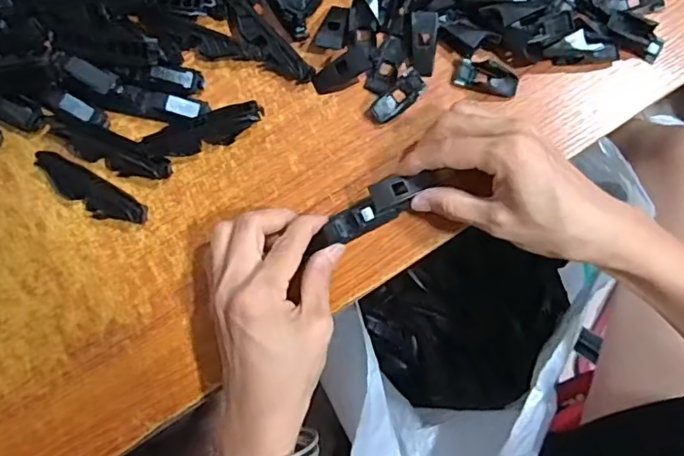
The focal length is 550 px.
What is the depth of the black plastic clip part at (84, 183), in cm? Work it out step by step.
Edge pixels: (35, 156), (143, 224)
Physical size ≈ 8.1 cm
Size in the image = √((143 − 35)² + (224 − 156)²) = 128 px
Distance = focal length × physical size / size in the image = 550 × 8.1 / 128 = 34.8 cm
